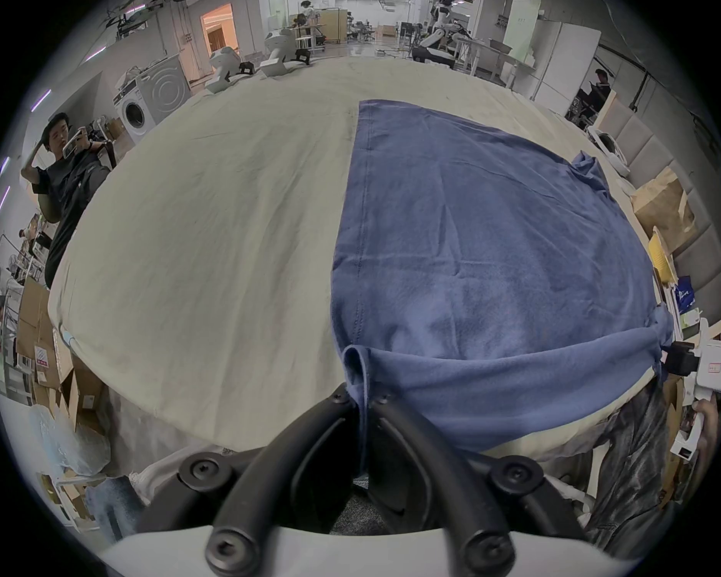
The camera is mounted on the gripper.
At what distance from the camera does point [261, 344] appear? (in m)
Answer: 0.131 metres
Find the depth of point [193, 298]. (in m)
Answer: 0.142 metres
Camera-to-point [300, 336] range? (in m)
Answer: 0.134 metres
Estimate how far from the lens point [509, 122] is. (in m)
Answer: 0.305 metres
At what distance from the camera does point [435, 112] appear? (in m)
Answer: 0.272 metres
